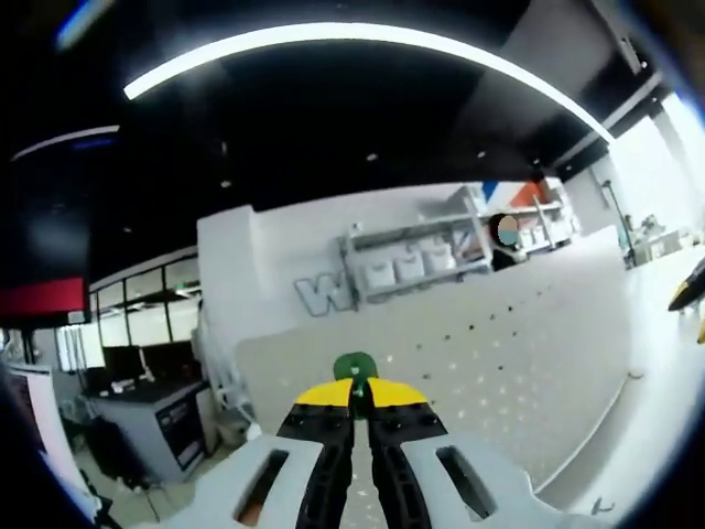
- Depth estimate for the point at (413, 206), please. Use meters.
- approx. 2.96 m
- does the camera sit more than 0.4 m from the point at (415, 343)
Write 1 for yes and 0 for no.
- 0
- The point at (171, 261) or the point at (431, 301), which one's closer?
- the point at (431, 301)
